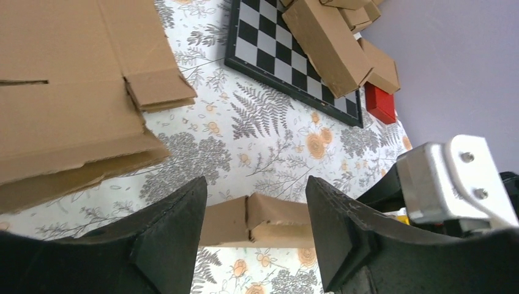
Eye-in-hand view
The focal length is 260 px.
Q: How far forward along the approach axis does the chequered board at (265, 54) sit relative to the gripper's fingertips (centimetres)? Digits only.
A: 29.3
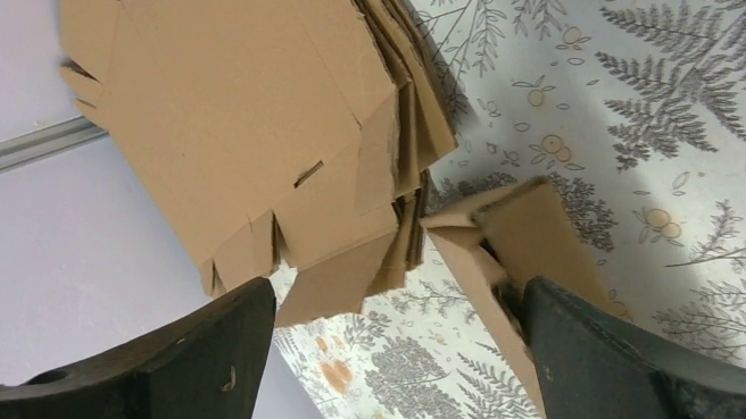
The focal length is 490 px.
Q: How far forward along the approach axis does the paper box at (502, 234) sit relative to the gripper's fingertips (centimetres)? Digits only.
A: 3.6
